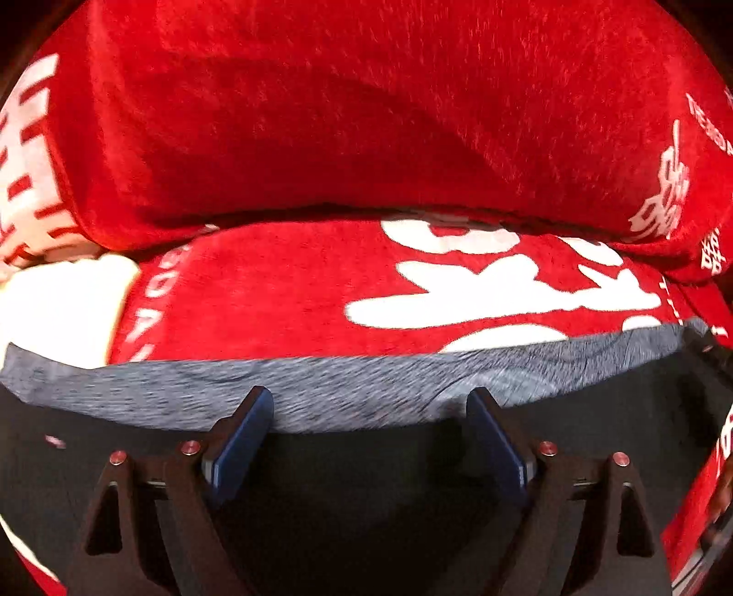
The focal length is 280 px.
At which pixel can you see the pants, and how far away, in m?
(320, 390), 0.117 m

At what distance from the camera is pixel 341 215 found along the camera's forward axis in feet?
0.75

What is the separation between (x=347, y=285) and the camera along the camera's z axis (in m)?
0.19

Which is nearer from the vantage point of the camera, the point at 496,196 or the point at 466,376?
the point at 466,376

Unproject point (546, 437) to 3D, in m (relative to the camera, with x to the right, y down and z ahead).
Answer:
(0.093, 0.065, 0.115)

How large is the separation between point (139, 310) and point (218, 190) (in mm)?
118

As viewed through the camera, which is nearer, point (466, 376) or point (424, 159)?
point (466, 376)

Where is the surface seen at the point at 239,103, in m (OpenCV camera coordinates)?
(-0.082, -0.133, 0.129)

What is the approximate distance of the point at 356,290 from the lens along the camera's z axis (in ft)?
0.62

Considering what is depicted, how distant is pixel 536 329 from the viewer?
0.17 metres

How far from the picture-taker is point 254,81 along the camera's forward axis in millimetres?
120

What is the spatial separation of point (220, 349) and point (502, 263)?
220 mm

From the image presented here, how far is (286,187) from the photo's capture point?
19.4 centimetres

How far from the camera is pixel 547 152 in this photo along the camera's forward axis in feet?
0.54

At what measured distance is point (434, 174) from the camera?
0.624ft

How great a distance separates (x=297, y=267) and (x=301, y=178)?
2.63 inches

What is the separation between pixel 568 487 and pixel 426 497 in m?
0.07

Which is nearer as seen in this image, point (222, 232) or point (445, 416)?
point (445, 416)
